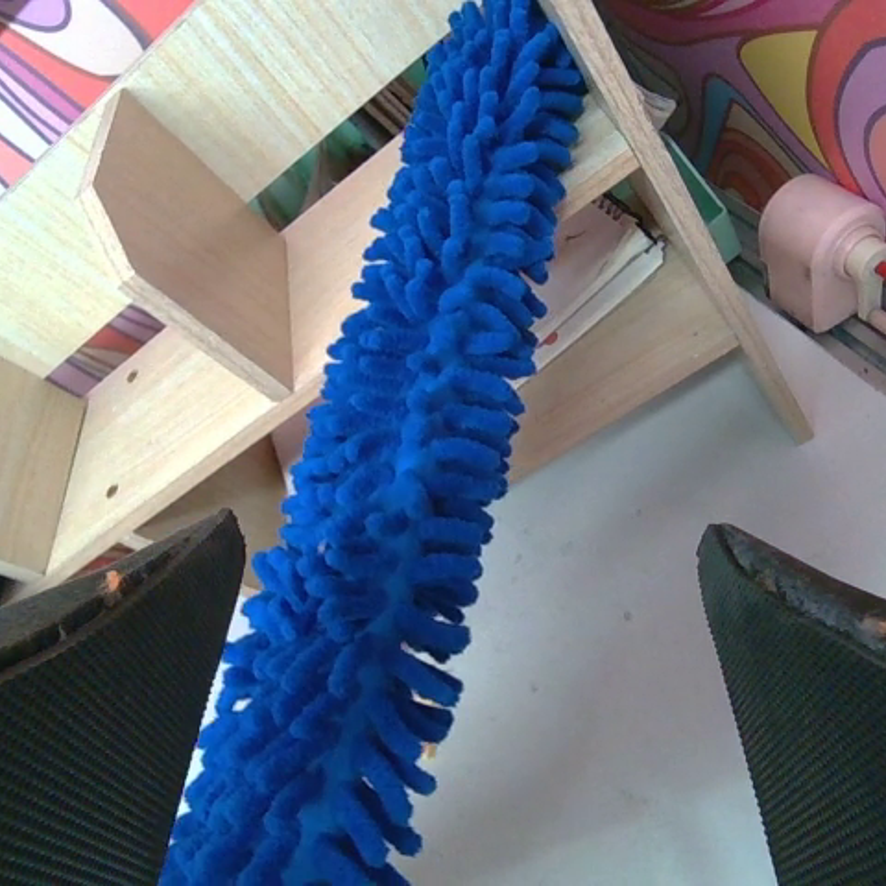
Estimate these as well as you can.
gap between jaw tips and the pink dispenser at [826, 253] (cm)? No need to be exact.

I'd put it at 39 cm.

